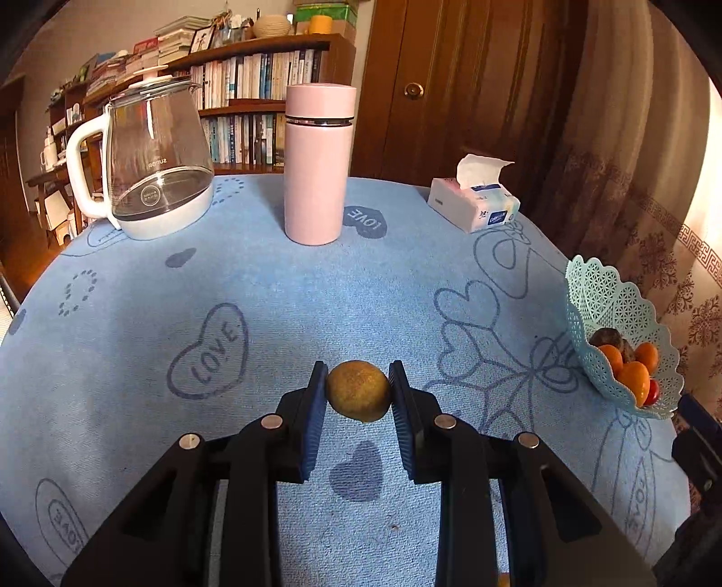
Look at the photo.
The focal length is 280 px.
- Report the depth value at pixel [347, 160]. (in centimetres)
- Approx. 24.2 centimetres
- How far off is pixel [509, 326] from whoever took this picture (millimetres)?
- Approx. 230 millimetres
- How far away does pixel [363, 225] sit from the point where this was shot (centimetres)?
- Approx. 32.5 centimetres
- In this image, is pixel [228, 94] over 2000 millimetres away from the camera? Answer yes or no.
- No
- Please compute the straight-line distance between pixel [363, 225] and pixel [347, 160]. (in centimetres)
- Approx. 9.5 centimetres
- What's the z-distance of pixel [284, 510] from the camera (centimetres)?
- Approx. 11.1 centimetres
